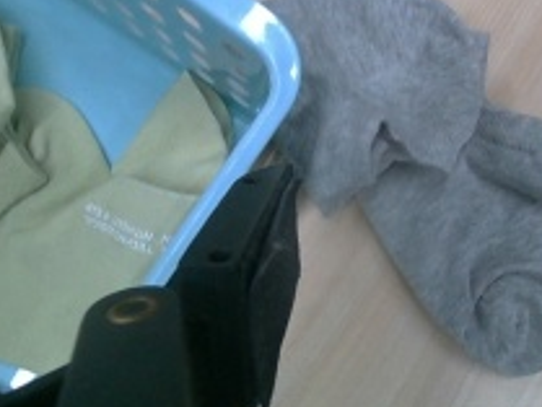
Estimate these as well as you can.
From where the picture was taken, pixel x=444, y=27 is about 215mm away.
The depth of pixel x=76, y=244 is 205mm.
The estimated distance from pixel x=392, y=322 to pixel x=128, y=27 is 149mm.
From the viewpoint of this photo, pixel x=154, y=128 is 211mm away.
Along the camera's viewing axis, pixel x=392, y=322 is 222mm out.
